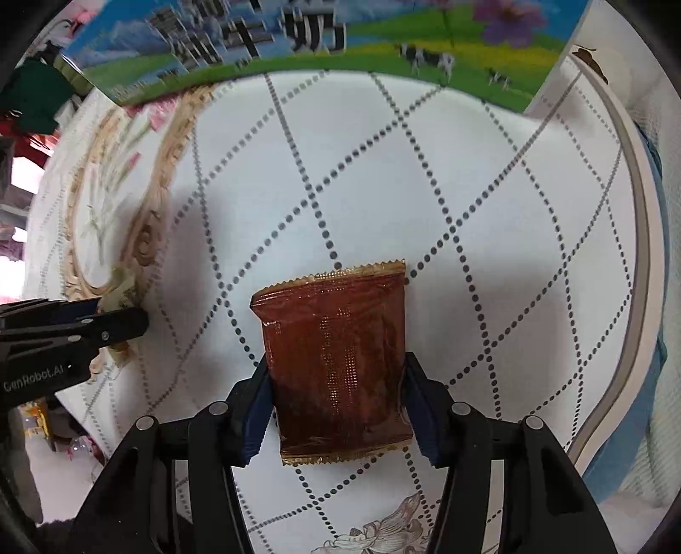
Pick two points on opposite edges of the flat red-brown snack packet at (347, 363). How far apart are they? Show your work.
Physical size ≈ 5.3 cm
Endpoints: (271, 378), (405, 353)
Size in pixels = √((405 − 271)² + (378 − 353)²) = 136 px
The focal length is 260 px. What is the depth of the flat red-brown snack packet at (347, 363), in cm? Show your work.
Distance from the camera = focal length × physical size ÷ size in pixels = 260 × 5.3 ÷ 136 = 10.1 cm
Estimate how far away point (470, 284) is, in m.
0.093
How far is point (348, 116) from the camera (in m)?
0.104
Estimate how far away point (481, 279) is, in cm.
9.3
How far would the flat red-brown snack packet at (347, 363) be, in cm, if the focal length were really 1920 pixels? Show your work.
Distance from the camera = focal length × physical size ÷ size in pixels = 1920 × 5.3 ÷ 136 = 74.8 cm
